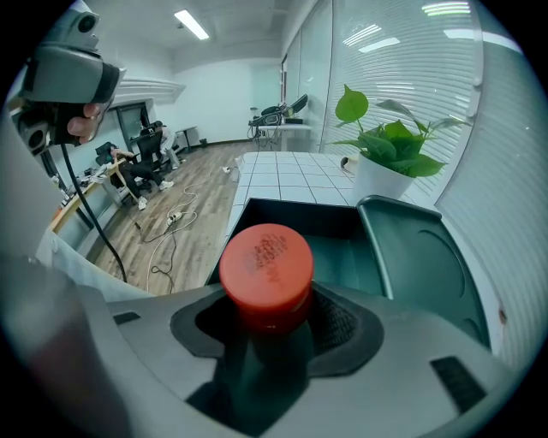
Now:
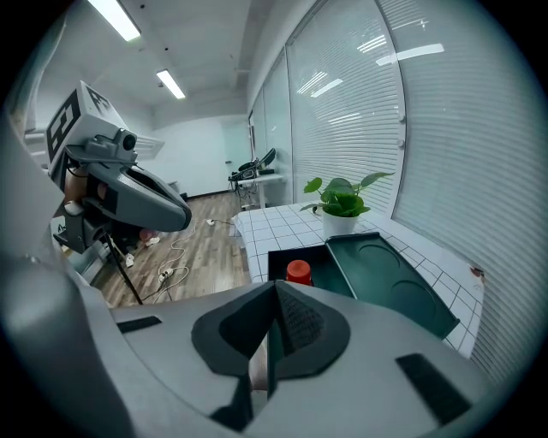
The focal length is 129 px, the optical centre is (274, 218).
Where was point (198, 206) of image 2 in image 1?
[216, 153]
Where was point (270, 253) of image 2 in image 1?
[254, 200]
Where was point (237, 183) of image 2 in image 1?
[258, 129]
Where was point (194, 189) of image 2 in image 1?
[215, 135]
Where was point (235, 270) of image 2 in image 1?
hidden
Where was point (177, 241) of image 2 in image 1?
[190, 186]
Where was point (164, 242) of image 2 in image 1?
[178, 186]
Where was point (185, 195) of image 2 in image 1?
[205, 141]
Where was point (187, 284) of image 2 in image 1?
[193, 229]
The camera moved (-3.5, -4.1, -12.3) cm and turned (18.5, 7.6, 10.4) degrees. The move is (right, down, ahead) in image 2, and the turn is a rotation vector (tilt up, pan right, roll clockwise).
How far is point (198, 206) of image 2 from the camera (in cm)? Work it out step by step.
In image 1: (216, 153)
Lens distortion: too large to triangulate
Estimated depth ≈ 345.6 cm
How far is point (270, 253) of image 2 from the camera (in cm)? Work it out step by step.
In image 1: (254, 200)
Lens distortion: small
Without the rotation = (254, 200) rotated by (-18.5, -7.6, -10.4) degrees = (236, 248)
Shift in x = 236 - 270 = -34 px
Pixels from centre = 236 - 274 = -38 px
Depth = (focal length * move right - pixels from centre * move ahead) / shift = (129 * (-3.5) - (-38) * (-12.3)) / (-34) = (-451.5 - 467.4) / (-34) = -918.9 / (-34) = 27.0 cm
